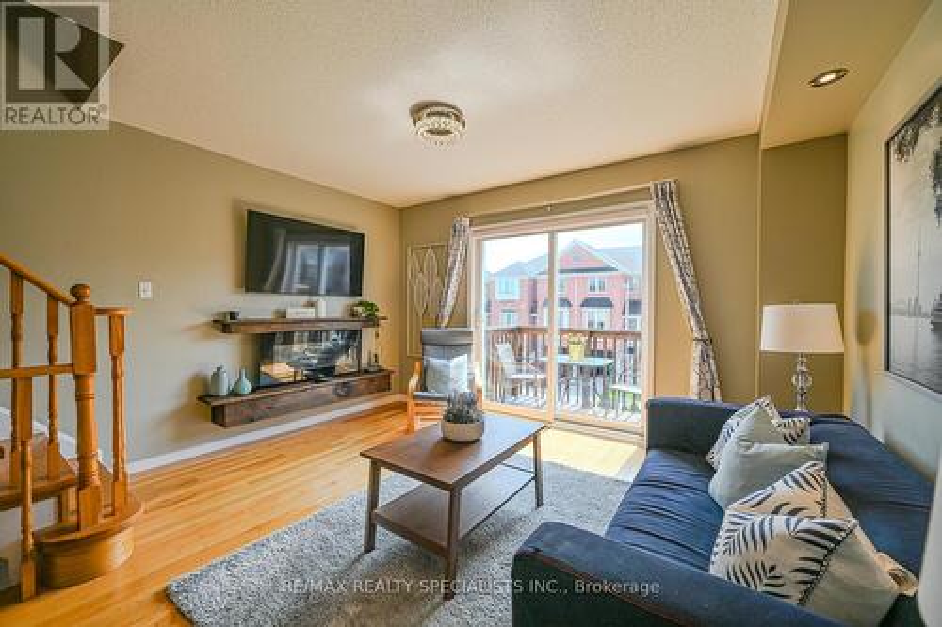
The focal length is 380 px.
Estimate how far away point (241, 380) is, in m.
3.098
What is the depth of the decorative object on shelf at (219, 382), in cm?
301.8
